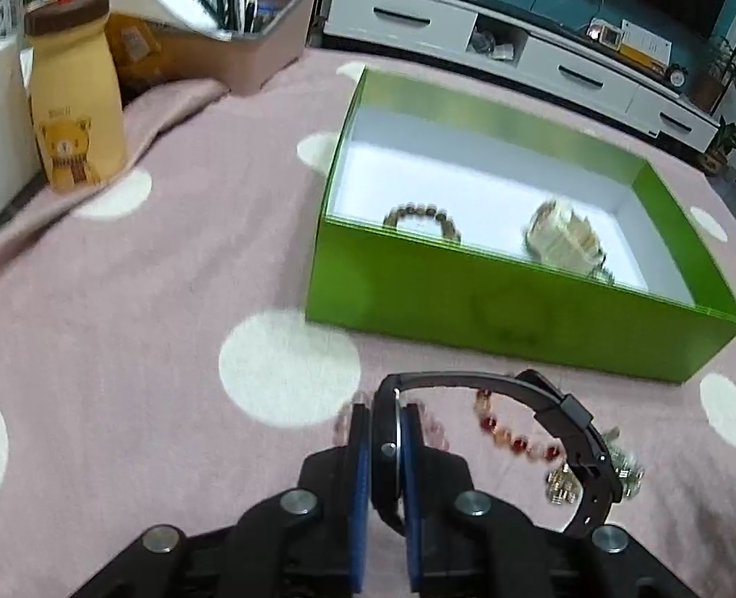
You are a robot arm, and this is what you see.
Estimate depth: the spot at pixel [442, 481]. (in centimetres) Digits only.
8.1
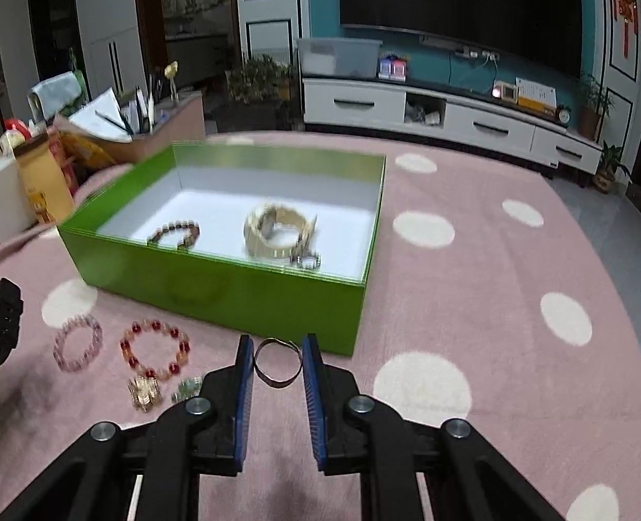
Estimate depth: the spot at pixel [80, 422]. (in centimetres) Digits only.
15.8
